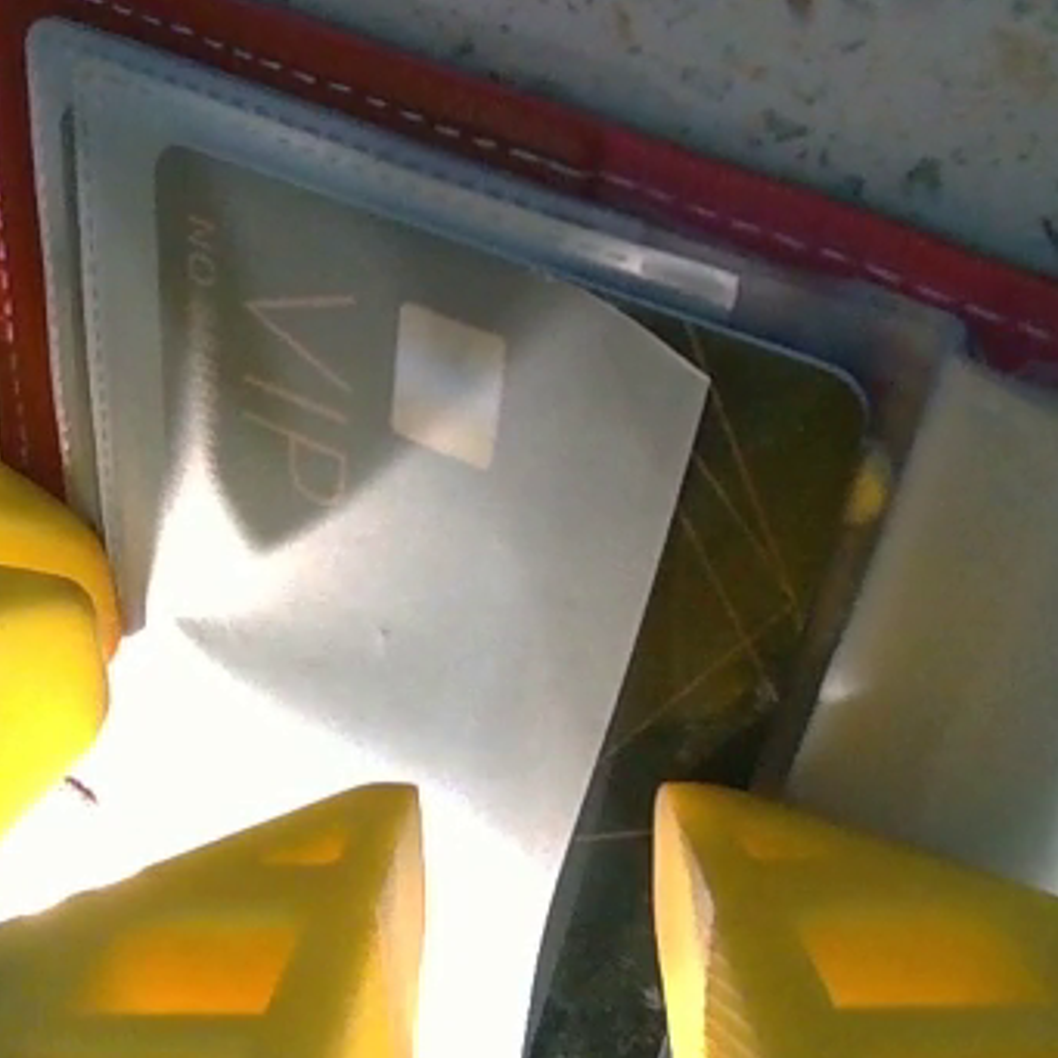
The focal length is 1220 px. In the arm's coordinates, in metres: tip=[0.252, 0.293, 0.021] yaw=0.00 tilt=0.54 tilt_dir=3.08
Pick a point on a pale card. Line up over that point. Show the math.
Pale card: pixel (364, 538)
Spot straight below the gripper: (592, 779)
Error right in the picture ≈ -0.022 m
Error up in the picture ≈ 0.017 m
Picture right, in the arm's axes = (cos(yaw), sin(yaw)) = (cos(0.00), sin(0.00)) = (1.000, 0.000)
Picture up, in the arm's axes = (-sin(yaw), cos(yaw)) = (0.000, 1.000)
Move = error right × picture right + error up × picture up = -0.022 × (1.000, 0.000) + 0.017 × (0.000, 1.000) = (-0.022, 0.017) m
New position = tip + move = (0.252, 0.293) + (-0.022, 0.017) = (0.230, 0.310) m
Length of the move = √((-0.022)² + 0.017²) = 0.028 m
Lined up already (within 0.02 m)? 0.028 ≥ 0.02, so no
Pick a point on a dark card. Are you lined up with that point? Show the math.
Dark card: pixel (721, 631)
Spot straight below the gripper: (592, 779)
Error right in the picture ≈ 0.010 m
Error up in the picture ≈ 0.019 m
Picture right, in the arm's axes = (cos(yaw), sin(yaw)) = (cos(0.00), sin(0.00)) = (1.000, 0.000)
Picture up, in the arm's axes = (-sin(yaw), cos(yaw)) = (0.000, 1.000)
Move = error right × picture right + error up × picture up = 0.010 × (1.000, 0.000) + 0.019 × (0.000, 1.000) = (0.010, 0.019) m
New position = tip + move = (0.252, 0.293) + (0.010, 0.019) = (0.262, 0.312) m
Length of the move = √(0.010² + 0.019²) = 0.021 m
Lined up (within 0.02 m)? 0.021 ≥ 0.02, so no
